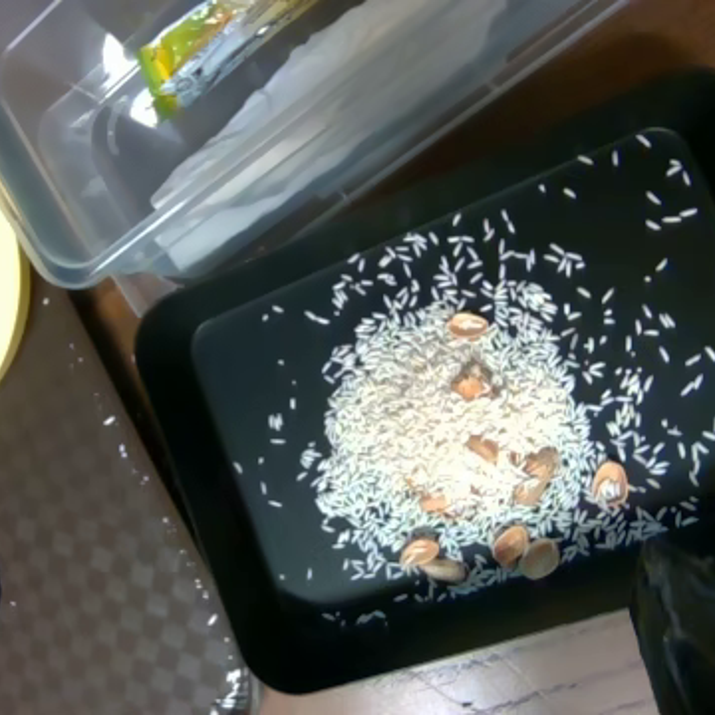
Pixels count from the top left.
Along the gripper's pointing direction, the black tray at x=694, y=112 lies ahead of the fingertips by 8.3 inches.
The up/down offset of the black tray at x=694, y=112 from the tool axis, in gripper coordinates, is 2.1 inches up.
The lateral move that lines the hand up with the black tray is 6.2 inches right.
